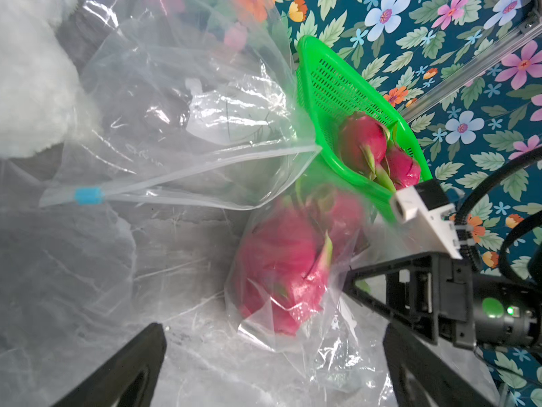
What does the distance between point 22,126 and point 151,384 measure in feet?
0.522

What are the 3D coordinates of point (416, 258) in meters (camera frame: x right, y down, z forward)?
(0.121, 0.043, 0.183)

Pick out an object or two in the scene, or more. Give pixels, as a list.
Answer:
- empty zip-top bag [182,122]

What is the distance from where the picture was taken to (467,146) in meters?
0.626

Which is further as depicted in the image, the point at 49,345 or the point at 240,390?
the point at 240,390

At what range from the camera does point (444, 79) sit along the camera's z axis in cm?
63.9

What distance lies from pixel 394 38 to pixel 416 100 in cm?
27.6

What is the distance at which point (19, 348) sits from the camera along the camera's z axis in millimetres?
147

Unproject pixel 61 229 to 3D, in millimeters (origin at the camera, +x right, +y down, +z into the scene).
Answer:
(-160, 19, 180)

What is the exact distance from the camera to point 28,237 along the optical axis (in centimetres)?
16.8

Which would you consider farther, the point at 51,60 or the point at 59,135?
the point at 59,135

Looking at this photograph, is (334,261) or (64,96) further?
(334,261)

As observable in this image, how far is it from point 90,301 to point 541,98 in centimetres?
90.2

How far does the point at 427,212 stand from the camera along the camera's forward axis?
0.221 m

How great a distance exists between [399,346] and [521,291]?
7.40 inches

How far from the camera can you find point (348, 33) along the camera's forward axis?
46.3 cm

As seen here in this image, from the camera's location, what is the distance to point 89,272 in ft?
0.589

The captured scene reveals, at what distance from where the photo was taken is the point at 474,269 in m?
0.197
